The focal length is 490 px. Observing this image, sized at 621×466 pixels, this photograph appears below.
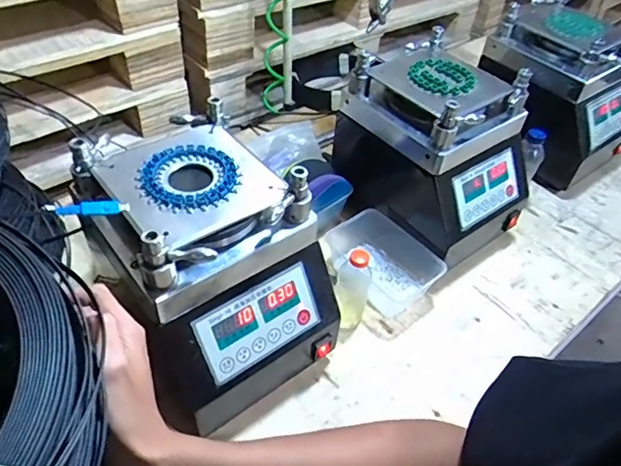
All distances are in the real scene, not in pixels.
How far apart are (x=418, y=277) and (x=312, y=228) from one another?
1.069 ft

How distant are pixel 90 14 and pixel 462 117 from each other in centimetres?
74.1

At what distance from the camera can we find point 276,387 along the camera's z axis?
0.692 m

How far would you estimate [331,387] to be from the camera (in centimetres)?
69.6

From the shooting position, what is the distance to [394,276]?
2.764ft

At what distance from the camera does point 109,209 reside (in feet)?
1.169

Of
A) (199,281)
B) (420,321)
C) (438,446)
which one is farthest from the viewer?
(420,321)

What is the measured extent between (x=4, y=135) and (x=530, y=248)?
906 millimetres

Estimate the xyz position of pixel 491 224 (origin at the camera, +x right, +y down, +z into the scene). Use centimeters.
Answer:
(33.5, -1.6, 90.7)

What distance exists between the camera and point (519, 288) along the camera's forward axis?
2.856 ft

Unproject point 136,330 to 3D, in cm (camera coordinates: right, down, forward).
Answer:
(-13.8, 7.7, 38.9)

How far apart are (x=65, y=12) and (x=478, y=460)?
97.0 cm

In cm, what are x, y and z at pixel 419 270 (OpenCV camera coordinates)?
(18.7, 6.4, 83.8)

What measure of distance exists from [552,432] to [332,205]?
0.573 metres

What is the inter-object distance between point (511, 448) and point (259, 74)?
1020 mm

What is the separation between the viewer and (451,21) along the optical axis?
5.911 ft

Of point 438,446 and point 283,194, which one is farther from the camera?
point 283,194

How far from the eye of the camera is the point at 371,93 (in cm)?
81.7

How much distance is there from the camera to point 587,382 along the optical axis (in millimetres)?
354

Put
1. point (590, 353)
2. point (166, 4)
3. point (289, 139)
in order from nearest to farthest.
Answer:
point (289, 139) → point (166, 4) → point (590, 353)

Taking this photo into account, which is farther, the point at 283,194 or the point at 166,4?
the point at 166,4

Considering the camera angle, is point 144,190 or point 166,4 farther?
point 166,4

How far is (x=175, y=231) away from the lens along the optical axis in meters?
0.505
